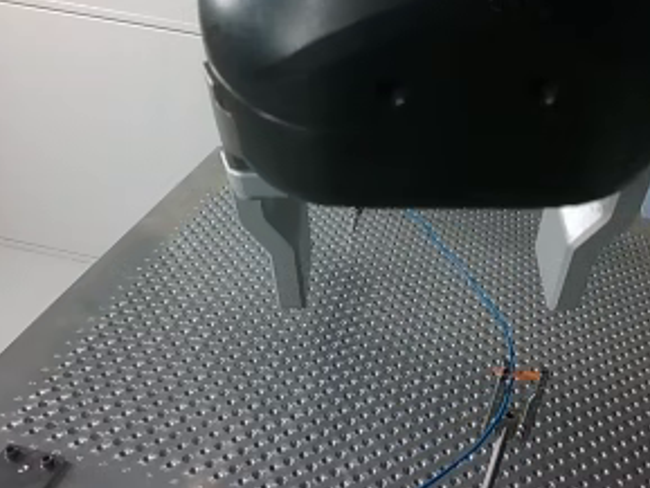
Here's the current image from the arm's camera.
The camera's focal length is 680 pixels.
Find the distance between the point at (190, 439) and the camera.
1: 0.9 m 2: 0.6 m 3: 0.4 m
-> 2
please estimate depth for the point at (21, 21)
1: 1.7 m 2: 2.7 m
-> 1
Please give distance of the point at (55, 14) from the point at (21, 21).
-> 0.1 m
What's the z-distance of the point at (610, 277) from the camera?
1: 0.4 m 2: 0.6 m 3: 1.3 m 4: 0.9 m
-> 4
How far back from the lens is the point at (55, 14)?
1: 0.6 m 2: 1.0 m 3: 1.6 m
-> 3
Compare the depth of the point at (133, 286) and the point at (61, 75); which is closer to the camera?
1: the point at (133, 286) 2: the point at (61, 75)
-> 1
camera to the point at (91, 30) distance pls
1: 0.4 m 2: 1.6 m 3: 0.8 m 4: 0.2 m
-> 2
